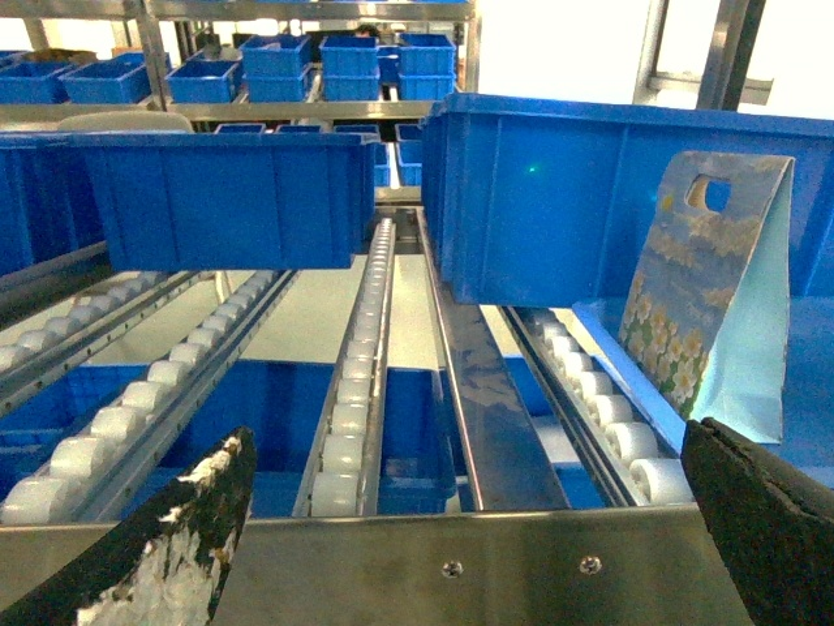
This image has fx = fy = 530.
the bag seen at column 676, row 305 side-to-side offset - 14.0 cm to the right.
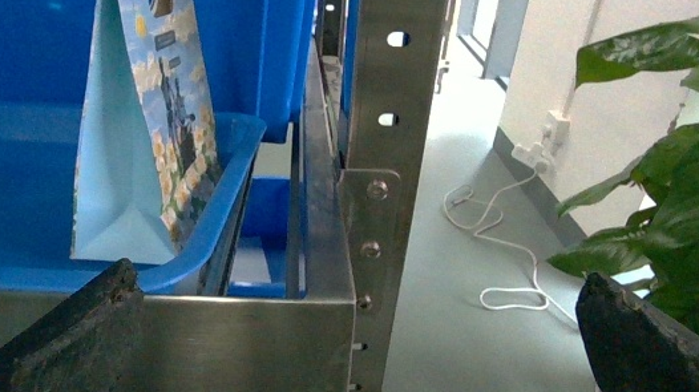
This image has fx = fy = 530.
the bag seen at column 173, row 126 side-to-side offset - 8.9 cm to the left.
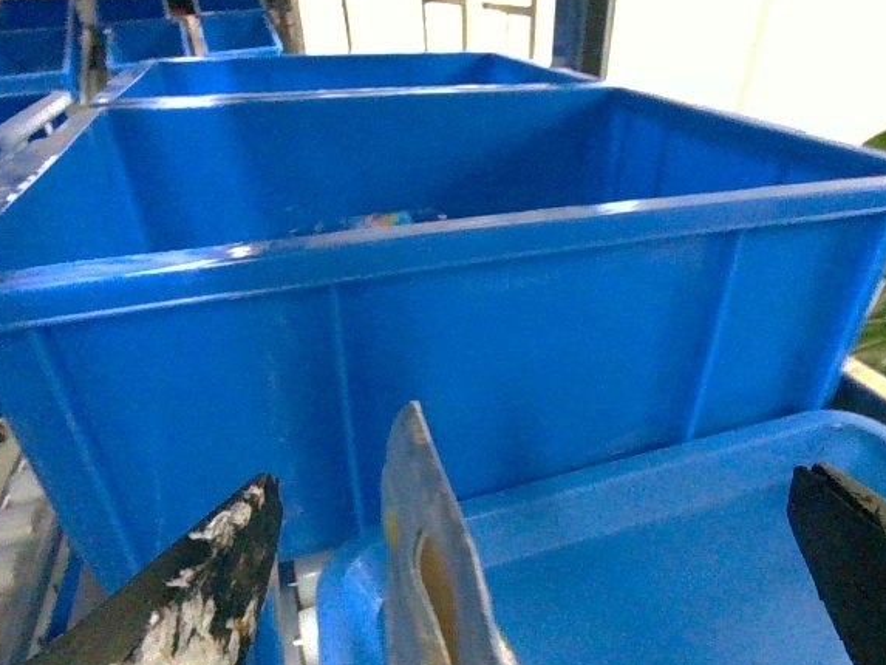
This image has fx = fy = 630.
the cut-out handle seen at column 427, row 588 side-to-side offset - 2.5 cm to the left.
